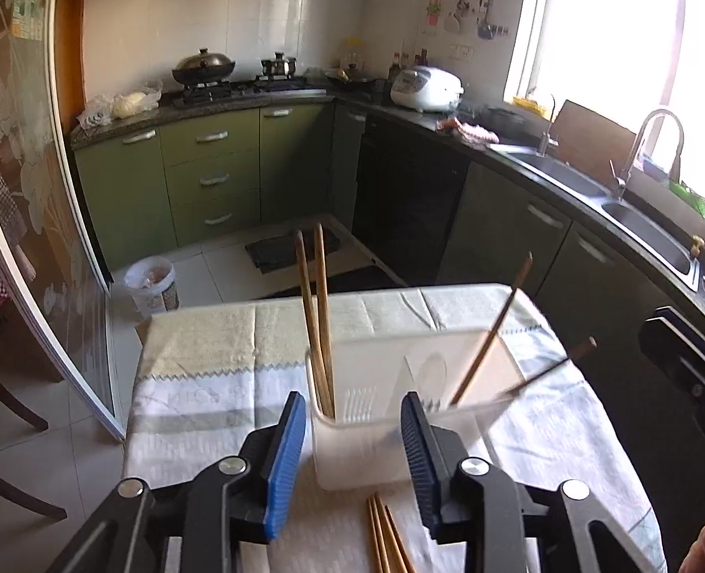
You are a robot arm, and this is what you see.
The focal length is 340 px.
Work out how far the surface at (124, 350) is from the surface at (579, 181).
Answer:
Just about 190.1 cm.
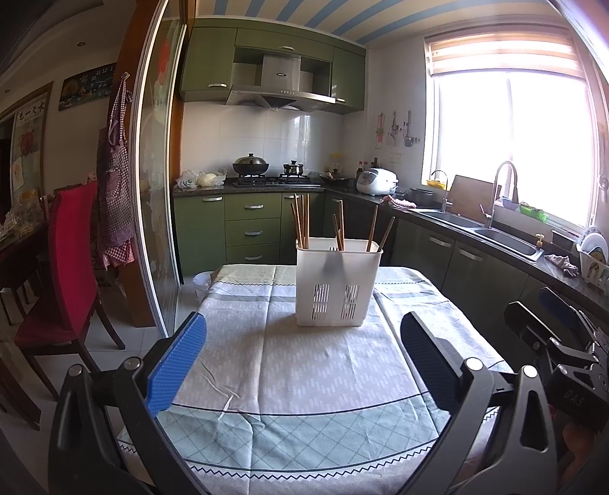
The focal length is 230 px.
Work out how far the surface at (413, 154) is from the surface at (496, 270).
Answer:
Just about 131.3 cm.
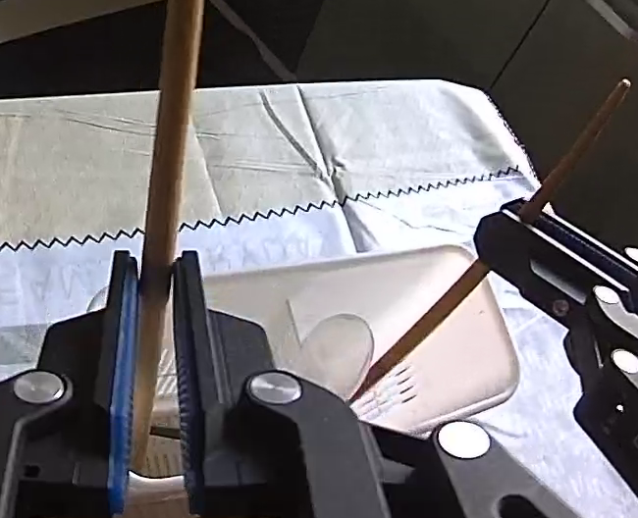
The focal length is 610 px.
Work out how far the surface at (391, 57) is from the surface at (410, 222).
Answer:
Just about 78.1 cm.
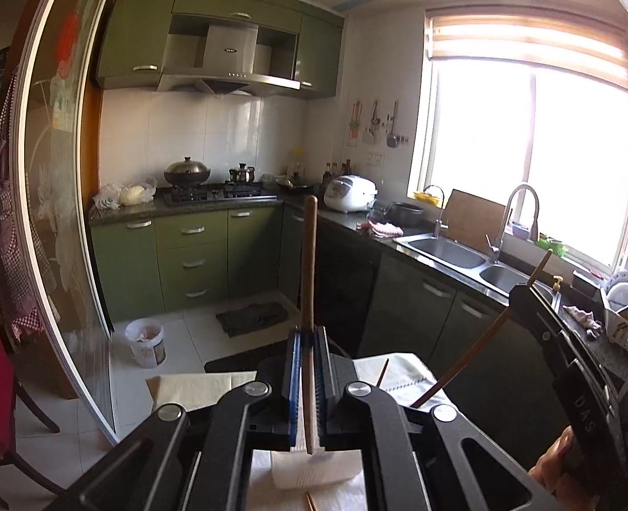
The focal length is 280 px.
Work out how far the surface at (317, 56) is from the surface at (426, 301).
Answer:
Just about 187.6 cm.
